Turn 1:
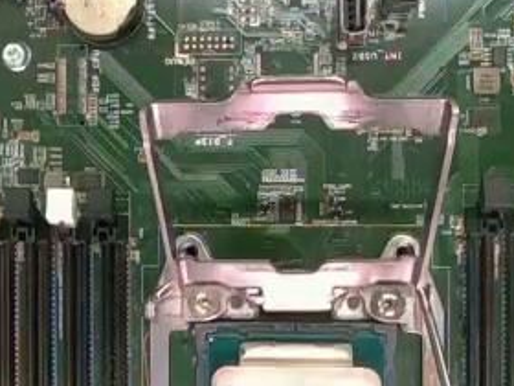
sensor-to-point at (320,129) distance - 0.191 m
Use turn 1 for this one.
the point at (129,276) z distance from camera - 0.191 m
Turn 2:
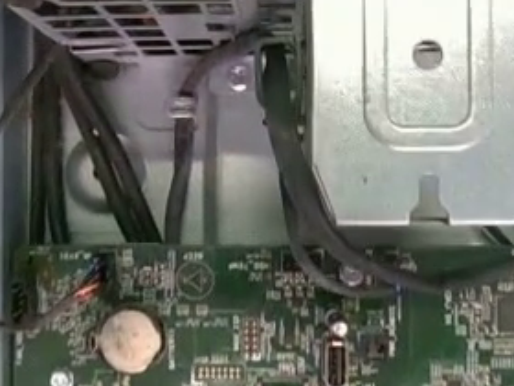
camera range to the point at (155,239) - 0.247 m
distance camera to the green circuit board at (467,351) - 0.234 m
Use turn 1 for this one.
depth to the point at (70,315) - 0.190 m
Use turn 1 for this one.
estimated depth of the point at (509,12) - 0.190 m
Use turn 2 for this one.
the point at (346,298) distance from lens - 0.235 m
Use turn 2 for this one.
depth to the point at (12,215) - 0.239 m
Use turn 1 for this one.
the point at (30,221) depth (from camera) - 0.178 m
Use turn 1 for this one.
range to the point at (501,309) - 0.187 m
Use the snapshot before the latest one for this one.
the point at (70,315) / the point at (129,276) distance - 0.018 m
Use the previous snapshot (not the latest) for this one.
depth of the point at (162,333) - 0.189 m
